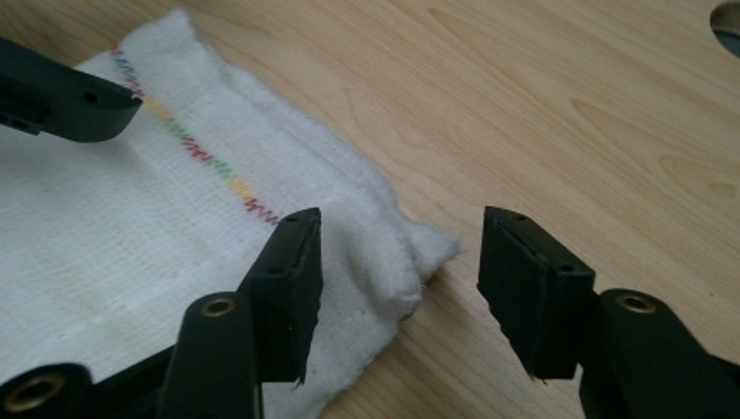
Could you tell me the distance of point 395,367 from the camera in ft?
0.36

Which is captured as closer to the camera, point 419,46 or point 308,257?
point 308,257

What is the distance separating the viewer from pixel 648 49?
0.17 metres

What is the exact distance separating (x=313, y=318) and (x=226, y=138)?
0.228ft

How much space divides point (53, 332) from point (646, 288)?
0.17m

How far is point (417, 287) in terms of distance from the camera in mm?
88

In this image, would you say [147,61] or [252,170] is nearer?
[252,170]

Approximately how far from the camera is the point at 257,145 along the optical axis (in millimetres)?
120

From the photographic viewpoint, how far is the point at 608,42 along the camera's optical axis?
0.569 ft

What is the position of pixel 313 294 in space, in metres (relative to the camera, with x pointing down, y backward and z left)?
(0.018, -0.080, 0.012)

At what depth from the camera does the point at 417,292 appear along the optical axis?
87mm

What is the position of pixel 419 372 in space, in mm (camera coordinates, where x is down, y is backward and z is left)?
(48, -110, -15)

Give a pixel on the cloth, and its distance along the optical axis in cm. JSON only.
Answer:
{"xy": [105, 236], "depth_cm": 12.0}

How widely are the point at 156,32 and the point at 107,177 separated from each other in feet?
0.18

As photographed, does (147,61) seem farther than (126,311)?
Yes

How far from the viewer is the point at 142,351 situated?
0.09 m

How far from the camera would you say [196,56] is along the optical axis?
13.8cm
